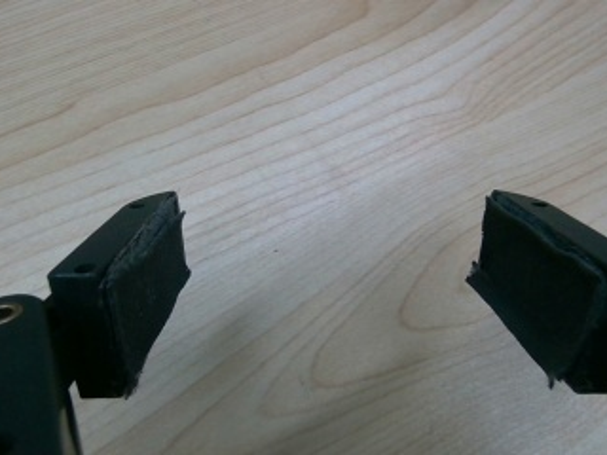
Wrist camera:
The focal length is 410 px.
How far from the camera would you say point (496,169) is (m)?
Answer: 0.141m
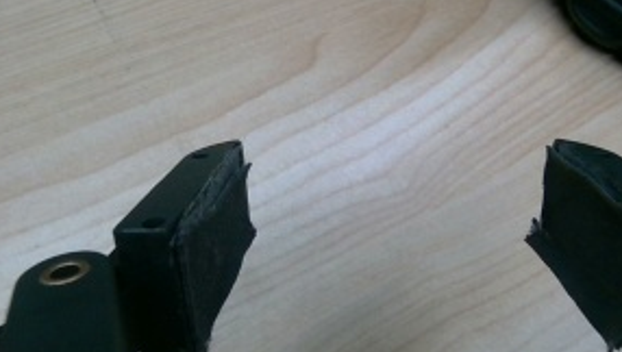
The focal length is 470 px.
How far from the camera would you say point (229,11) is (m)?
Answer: 0.199m
